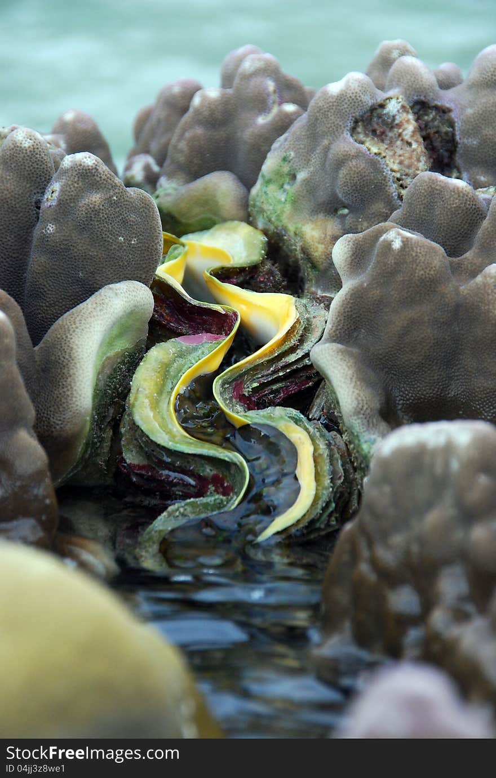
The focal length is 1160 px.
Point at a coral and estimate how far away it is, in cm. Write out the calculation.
Pixel: (88, 377)
Edge pixels: (55, 483), (122, 281)
Apparent span = √((122 − 55)² + (483 − 281)²) = 213 px
Actual span ≈ 6.8 cm
Depth = focal length × actual span ÷ apparent span = 1160 × 6.8 ÷ 213 = 37.0 cm
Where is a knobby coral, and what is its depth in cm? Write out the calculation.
Pixel: (226, 141)
Edge pixels: (171, 231), (277, 60)
Apparent span = √((277 − 171)² + (231 − 60)²) = 201 px
Actual span ≈ 8.8 cm
Depth = focal length × actual span ÷ apparent span = 1160 × 8.8 ÷ 201 = 50.8 cm
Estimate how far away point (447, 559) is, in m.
0.280
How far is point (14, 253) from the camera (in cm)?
39.5
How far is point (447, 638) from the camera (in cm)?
27.4
